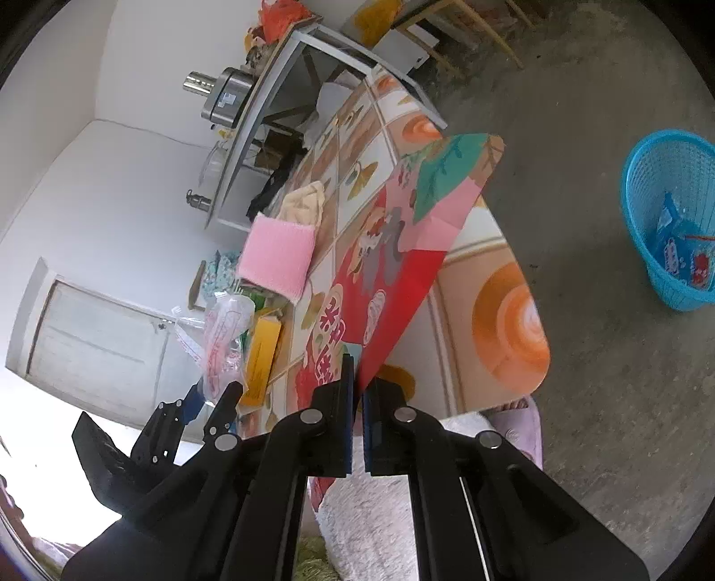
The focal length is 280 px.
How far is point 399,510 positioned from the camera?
0.173 metres

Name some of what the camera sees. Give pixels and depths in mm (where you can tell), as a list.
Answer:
- orange box (264, 357): 321 mm
- blue mesh trash basket (670, 219)
- large red snack bag (393, 263)
- pink sponge (277, 259): 313 mm

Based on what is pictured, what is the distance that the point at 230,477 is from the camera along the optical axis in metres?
0.056

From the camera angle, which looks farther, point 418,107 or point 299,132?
point 299,132

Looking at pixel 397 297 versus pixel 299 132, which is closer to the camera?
pixel 397 297

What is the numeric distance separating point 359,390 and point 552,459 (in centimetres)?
53.7

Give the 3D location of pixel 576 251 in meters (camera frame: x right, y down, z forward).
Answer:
(0.474, -0.095, 0.440)

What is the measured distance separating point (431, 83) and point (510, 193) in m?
1.025

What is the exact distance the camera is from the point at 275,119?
1.743 m

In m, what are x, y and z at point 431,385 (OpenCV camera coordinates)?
(0.034, 0.040, 0.114)

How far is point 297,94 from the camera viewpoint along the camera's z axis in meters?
1.798

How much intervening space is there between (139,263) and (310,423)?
219.9 cm

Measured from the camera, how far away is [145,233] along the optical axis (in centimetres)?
164.3

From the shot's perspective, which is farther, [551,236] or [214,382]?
[551,236]

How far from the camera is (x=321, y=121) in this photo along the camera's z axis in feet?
4.309

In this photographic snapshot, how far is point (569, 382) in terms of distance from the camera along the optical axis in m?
0.391

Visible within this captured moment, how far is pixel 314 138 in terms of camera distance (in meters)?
1.317

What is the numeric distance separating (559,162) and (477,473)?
0.765 m
